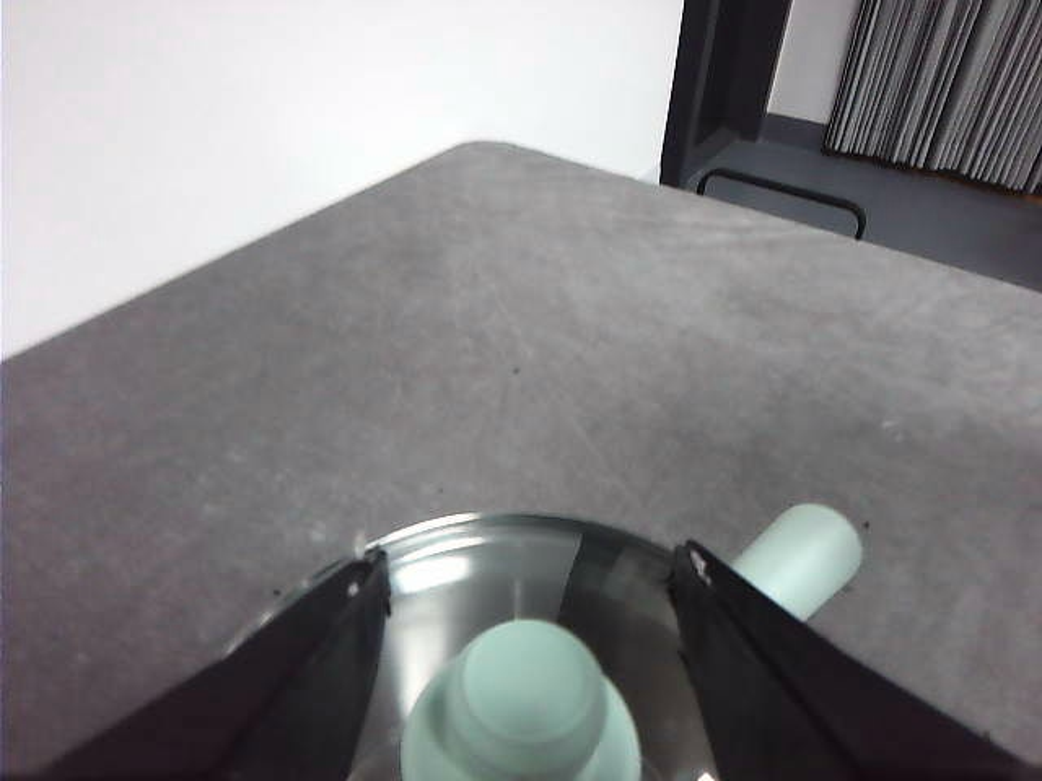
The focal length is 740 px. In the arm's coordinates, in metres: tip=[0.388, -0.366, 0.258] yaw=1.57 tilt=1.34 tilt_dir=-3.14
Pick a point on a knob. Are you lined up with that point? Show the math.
Knob: at (521, 708)
Spot straight below the gripper: (540, 697)
Error right in the image ≈ -0.003 m
Error up in the image ≈ -0.003 m
Image right, in the arm's axes = (cos(yaw), sin(yaw)) = (cos(1.57), sin(1.57)) = (0.001, 1.000)
Image up, in the arm's axes = (-sin(yaw), cos(yaw)) = (-1.000, 0.001)
Move = error right × image right + error up × image up = -0.003 × (0.001, 1.000) + (-0.003) × (-1.000, 0.001) = (0.003, -0.003) m
Target = tip + move = (0.388, -0.366) + (0.003, -0.003) = (0.391, -0.369) m
Length of the move = √(0.003² + (-0.003)²) = 0.004 m
Lined up (within 0.02 m)? 0.004 < 0.02, so yes
